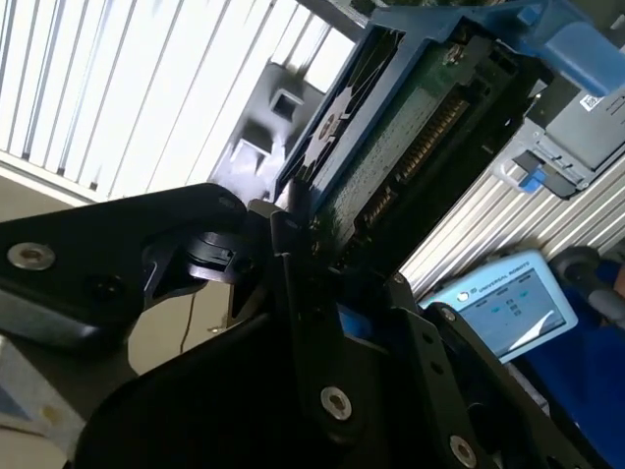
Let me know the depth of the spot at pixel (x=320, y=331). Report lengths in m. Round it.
Roughly 0.08 metres.

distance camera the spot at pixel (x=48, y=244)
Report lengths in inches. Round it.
It's roughly 3 inches from the lens.

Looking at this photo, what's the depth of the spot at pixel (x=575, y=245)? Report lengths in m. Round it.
The depth is 0.58 metres.

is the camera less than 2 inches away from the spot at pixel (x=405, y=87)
No

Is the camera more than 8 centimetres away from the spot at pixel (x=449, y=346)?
Yes

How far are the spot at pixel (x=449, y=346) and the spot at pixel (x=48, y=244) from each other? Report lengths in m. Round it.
Roughly 0.10 metres.

